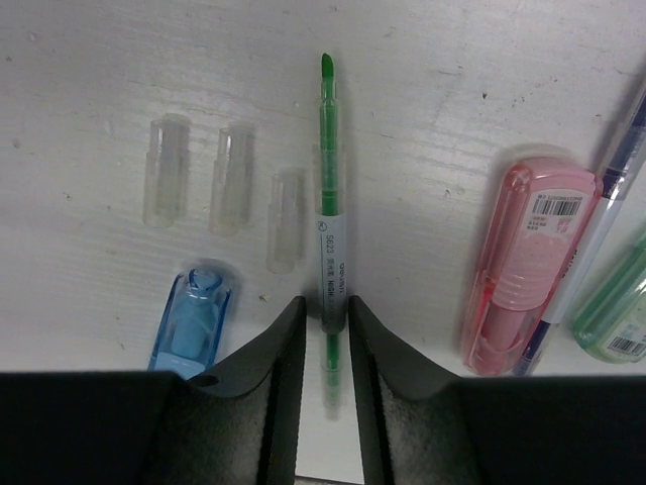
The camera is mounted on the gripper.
Query: What's the camera's distance to the green pen at x=329, y=232? Use centimeters.
Result: 13.0 cm
Query: depth of the pink case at x=520, y=265
Use centimeters.
Result: 12.7 cm
Query: How far does the pink case at x=520, y=265 sit from the green pen at x=329, y=232? Use centimeters.
Result: 6.2 cm
Query: Is the spot at pixel x=575, y=149 nearer to the camera than the spot at pixel x=268, y=395, or the other way round?
Result: The spot at pixel x=268, y=395
Query: What depth does the camera see the spot at pixel x=379, y=374 at? Use centimeters.
Result: 7.9 cm
Query: Report the depth value at the spot at pixel x=473, y=98. Use centimeters.
Result: 11.3 cm
Query: How far off is the spot at pixel x=295, y=435 from whoever took this picture? Use centimeters.
Result: 11.3 cm
Query: How far off is the spot at pixel x=526, y=204 from whoever took this picture? Use centimeters.
Result: 11.6 cm
